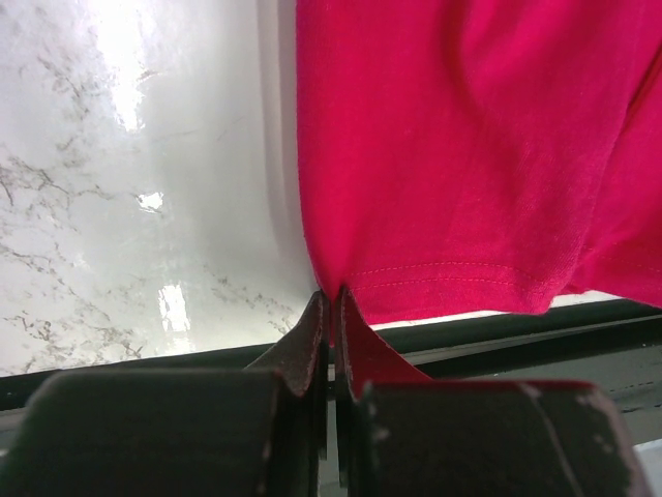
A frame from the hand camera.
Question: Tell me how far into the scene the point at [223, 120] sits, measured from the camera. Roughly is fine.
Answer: 0.11 m

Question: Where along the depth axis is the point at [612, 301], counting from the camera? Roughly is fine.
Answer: 0.21 m

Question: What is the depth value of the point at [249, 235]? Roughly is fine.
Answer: 0.13 m

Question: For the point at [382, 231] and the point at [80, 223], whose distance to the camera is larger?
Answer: The point at [382, 231]

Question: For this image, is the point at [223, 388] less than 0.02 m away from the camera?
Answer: No

